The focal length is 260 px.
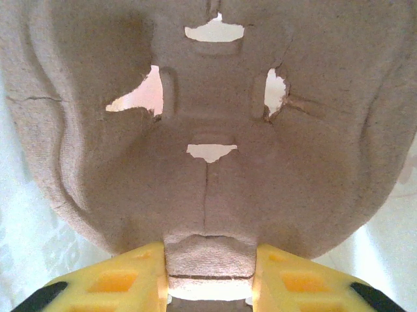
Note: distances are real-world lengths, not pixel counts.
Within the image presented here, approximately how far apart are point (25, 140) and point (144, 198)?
0.132 feet

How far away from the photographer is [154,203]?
91mm

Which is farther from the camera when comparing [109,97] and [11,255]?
[11,255]

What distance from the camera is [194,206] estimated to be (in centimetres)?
8.9

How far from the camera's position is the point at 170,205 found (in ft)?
0.297

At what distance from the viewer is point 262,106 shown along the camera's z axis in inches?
3.75

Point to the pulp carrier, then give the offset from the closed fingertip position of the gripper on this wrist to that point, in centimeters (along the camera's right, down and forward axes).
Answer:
(208, 130), offset (0.0, -4.7, 0.5)

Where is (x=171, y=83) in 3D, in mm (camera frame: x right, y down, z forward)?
(-13, -27, 91)

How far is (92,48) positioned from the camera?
0.236 ft

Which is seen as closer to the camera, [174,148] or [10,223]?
[174,148]

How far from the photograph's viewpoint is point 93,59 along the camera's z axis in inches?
2.87

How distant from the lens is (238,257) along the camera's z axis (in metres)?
0.081

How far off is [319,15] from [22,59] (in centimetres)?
7.6

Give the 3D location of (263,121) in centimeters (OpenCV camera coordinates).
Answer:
(2.1, -1.4, 9.9)

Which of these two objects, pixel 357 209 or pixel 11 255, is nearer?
pixel 357 209

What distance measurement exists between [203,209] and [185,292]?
0.093ft

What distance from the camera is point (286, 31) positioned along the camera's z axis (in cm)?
7.7
